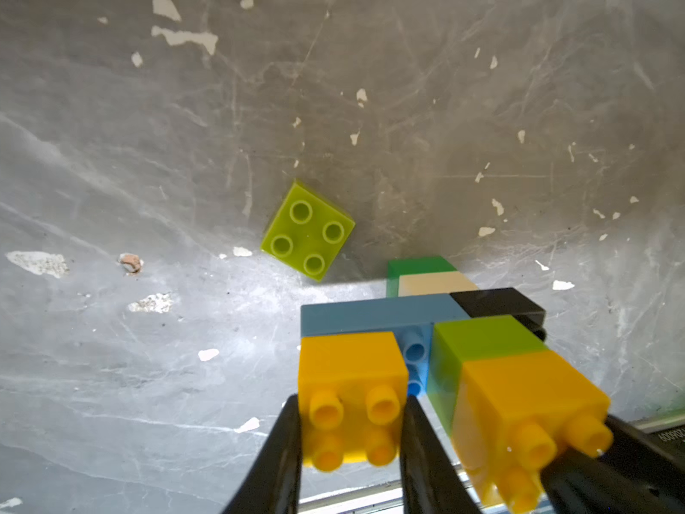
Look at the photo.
Is it more than 9.9 in from the camera to the surface at column 415, row 313? Return JSON.
=> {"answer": false}
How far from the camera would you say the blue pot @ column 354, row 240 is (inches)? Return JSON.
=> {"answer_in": null}
Give the depth of the surface at column 138, row 25 relative to the camera. (in inches) Return JSON.
=> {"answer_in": 4.3}
